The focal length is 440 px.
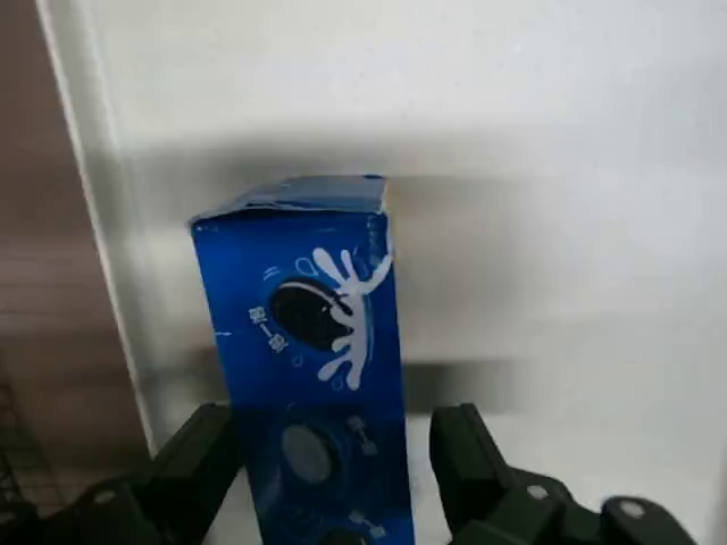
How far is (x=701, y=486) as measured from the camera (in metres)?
0.196

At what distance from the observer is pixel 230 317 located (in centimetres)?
12.0

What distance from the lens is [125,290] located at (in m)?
0.190

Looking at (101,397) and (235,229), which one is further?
(101,397)

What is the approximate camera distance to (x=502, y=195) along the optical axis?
0.534 feet

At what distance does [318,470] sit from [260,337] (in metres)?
0.047

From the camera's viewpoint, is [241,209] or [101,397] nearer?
[241,209]

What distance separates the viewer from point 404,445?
0.421 ft

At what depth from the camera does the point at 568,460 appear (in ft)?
0.650

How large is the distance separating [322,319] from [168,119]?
0.106m

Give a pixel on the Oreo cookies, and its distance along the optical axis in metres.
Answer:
[319,376], 0.123 metres

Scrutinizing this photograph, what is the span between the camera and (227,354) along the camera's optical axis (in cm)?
12.5

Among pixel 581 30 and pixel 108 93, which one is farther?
pixel 108 93

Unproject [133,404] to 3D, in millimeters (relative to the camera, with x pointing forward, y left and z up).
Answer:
(211, 113, -62)

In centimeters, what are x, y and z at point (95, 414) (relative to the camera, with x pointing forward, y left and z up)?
(21.5, 13.4, -6.8)

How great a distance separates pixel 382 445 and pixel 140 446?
153 millimetres

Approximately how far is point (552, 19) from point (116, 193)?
0.568 ft

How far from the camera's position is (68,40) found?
0.158 meters
